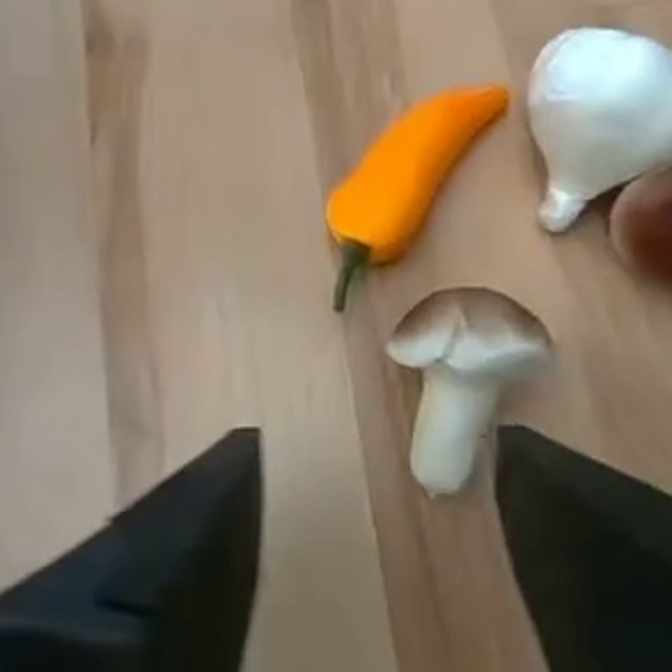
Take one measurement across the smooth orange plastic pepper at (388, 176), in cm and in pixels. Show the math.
Physical span: about 1.7 cm
Edges: (360, 156), (429, 205)
Span in the image = sqrt((429 - 360)^2 + (205 - 156)^2) = 85 px
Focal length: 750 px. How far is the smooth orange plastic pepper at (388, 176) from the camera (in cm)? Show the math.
Depth = focal length * physical span / span in the image = 750 * 1.7 / 85 = 15.0 cm
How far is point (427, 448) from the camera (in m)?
0.131
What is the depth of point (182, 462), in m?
0.139
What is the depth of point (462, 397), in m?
0.126
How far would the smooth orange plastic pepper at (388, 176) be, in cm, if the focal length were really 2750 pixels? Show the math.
Depth = focal length * physical span / span in the image = 2750 * 1.7 / 85 = 55.0 cm
